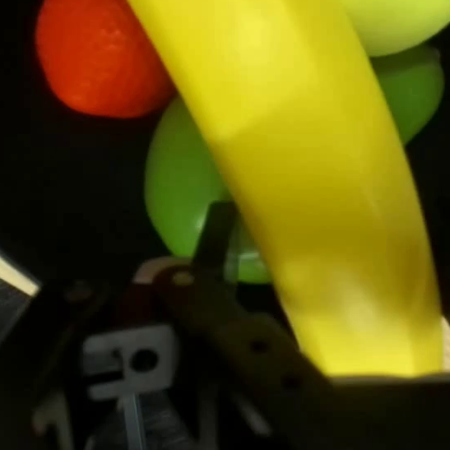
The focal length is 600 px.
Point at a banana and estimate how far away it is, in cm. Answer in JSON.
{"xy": [299, 117], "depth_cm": 12.6}
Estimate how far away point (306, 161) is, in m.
0.13
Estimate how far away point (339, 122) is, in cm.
12.5
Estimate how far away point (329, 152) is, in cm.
12.7
